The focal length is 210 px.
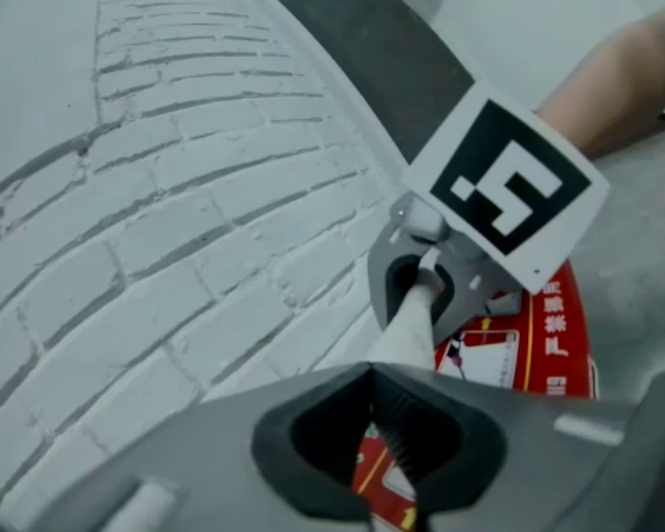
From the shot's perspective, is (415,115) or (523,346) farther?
(415,115)

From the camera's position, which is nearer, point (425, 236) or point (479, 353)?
point (425, 236)

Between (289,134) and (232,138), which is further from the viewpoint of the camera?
(289,134)

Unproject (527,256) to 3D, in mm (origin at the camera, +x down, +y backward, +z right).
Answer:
(-4, -70, 87)

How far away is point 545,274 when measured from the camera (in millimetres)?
67

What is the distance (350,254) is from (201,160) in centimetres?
22.3

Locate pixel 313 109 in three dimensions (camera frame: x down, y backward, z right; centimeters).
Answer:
(-27.7, -32.0, -4.1)

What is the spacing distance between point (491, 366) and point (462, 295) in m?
0.061

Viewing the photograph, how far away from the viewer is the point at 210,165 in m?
0.213

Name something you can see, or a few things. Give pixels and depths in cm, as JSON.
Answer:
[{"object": "cloth", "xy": [405, 325], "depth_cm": 14.3}]

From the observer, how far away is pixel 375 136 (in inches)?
14.76

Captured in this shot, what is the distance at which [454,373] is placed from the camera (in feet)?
0.447

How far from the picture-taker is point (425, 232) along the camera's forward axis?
10.2 centimetres

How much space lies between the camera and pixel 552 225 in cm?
5.7

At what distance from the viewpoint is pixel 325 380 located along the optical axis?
0.089m

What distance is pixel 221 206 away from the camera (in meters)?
0.213

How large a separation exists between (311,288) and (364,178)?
0.220m

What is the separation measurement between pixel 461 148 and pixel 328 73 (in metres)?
0.461
